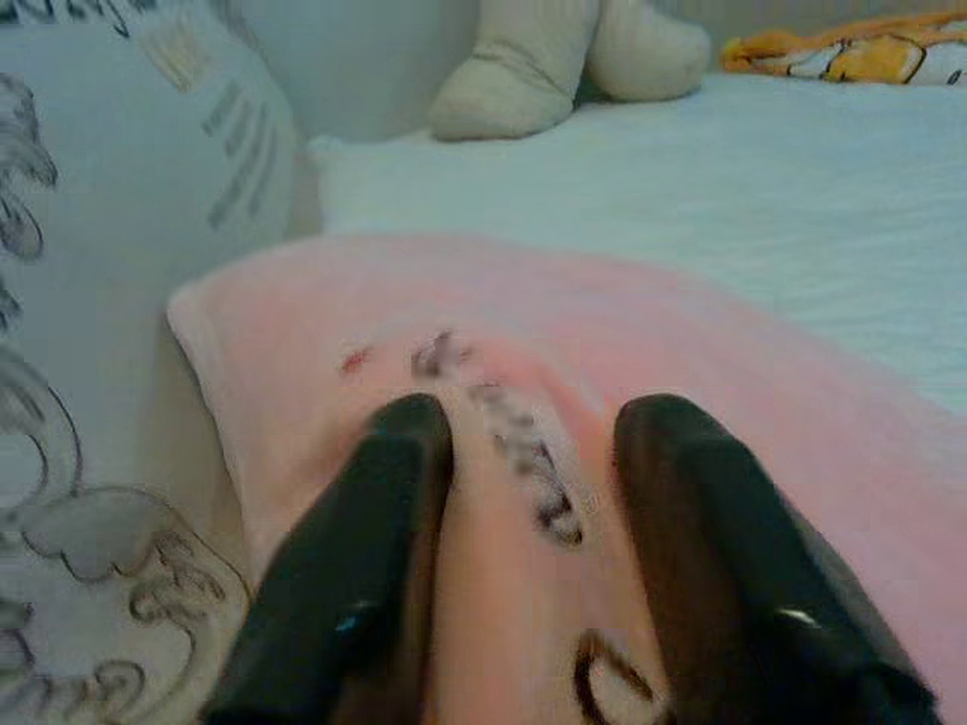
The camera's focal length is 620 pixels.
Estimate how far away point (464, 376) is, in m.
0.13
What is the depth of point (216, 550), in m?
0.22
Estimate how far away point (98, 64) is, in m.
0.35
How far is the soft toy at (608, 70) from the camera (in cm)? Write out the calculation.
Real size ~ 40.9 cm
Endpoints: (457, 70), (703, 70)
Apparent size = 703 - 457 = 246 px
Distance = focal length * real size / apparent size = 620 * 40.9 / 246 = 103.1 cm
